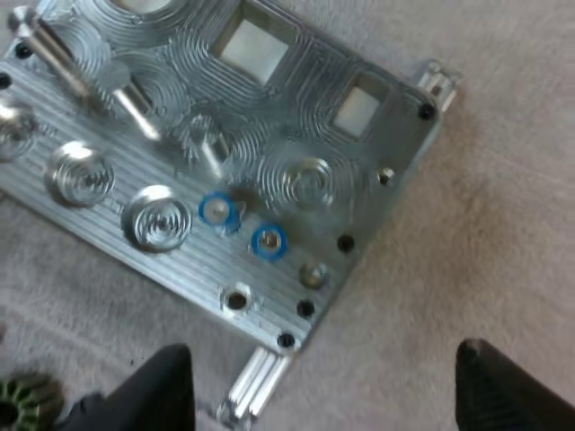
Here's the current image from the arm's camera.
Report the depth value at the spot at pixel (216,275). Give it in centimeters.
~32 centimeters
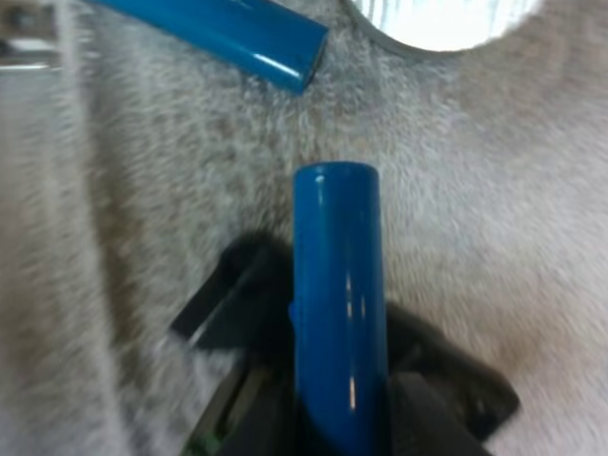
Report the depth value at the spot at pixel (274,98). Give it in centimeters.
~16 centimeters
